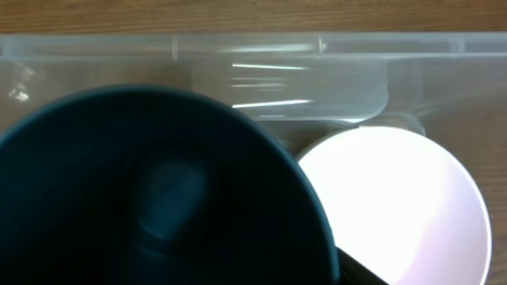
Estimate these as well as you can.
> Please say if the container at (457, 86) is on the left or right of the tool.
right
> Does the TCP fall short of the container at (457, 86) after 5 in along its heading?
yes
